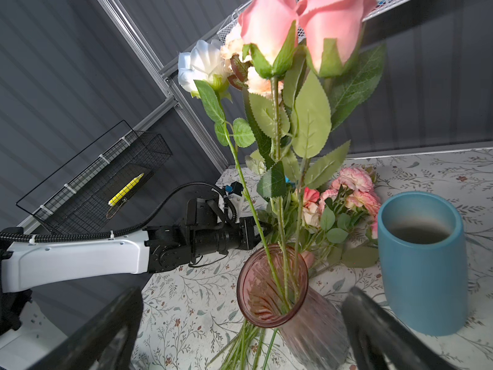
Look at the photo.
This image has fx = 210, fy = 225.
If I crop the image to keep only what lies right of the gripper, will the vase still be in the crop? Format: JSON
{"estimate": "yes"}

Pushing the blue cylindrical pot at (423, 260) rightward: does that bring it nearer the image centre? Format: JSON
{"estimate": "no"}

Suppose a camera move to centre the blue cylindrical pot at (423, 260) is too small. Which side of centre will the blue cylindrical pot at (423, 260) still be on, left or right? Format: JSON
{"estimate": "right"}

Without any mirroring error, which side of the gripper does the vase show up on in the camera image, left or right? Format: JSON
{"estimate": "right"}

